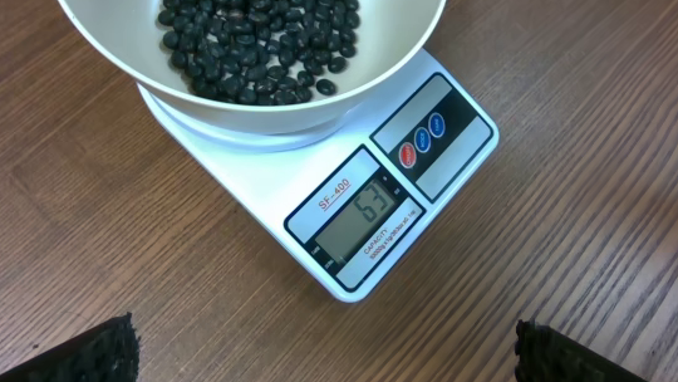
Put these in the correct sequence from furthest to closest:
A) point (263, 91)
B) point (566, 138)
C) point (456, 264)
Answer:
point (566, 138) > point (456, 264) > point (263, 91)

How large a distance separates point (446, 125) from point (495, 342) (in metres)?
0.139

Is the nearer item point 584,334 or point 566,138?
point 584,334

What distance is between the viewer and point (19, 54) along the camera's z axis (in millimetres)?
246

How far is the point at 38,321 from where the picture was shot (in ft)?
0.698

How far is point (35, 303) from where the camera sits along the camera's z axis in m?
0.215

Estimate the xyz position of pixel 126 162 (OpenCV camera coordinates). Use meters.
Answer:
(-0.126, -0.017, 0.240)

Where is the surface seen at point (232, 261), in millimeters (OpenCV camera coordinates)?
(-62, 41, 236)

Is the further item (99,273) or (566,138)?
(566,138)

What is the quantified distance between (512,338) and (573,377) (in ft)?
0.641

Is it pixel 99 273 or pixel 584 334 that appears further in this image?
pixel 584 334

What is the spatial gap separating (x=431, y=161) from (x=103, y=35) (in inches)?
7.13

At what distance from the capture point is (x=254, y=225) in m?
0.243

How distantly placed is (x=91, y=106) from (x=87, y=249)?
3.42 inches

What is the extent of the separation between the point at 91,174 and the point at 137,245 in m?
0.051

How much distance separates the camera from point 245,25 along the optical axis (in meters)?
0.223

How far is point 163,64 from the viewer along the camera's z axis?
0.211m

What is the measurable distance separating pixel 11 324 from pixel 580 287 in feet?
1.110

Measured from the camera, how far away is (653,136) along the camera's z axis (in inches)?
12.13

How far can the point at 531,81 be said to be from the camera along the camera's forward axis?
11.86 inches

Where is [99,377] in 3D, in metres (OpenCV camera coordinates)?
(-0.048, 0.037, 0.080)

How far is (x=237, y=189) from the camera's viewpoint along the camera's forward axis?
0.223 metres

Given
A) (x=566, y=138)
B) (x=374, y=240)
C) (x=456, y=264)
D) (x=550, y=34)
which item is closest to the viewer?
(x=374, y=240)
